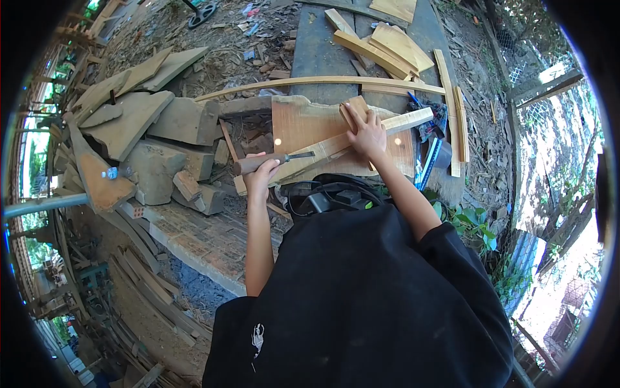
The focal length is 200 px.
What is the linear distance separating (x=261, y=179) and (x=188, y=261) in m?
0.586

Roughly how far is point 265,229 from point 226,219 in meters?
0.981

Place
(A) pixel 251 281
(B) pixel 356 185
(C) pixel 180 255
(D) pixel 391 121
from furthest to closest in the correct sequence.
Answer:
(C) pixel 180 255 → (D) pixel 391 121 → (B) pixel 356 185 → (A) pixel 251 281

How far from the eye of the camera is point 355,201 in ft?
1.272

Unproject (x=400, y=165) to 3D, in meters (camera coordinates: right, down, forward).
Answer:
(0.289, -0.103, 0.568)

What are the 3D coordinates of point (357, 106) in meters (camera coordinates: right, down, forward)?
(0.130, -0.240, 0.467)

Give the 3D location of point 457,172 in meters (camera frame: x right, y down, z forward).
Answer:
(0.534, -0.091, 0.558)

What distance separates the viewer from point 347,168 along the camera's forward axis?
58.6cm

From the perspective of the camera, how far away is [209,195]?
3.512 feet

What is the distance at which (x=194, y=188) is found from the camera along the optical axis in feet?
3.342

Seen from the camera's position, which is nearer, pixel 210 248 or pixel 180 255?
pixel 180 255

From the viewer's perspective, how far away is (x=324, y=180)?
474 millimetres

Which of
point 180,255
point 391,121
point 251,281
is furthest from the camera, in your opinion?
point 180,255

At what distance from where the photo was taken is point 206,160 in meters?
1.070

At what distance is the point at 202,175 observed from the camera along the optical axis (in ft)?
3.525

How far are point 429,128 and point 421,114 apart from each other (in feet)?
0.229

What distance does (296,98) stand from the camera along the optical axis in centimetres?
59.3

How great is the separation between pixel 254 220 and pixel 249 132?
1.072 meters

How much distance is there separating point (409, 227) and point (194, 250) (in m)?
0.800

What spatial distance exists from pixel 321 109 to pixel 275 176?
25.6 cm

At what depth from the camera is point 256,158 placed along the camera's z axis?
0.396 metres

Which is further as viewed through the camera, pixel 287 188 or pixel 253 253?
pixel 287 188

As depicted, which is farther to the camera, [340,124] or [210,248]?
[210,248]
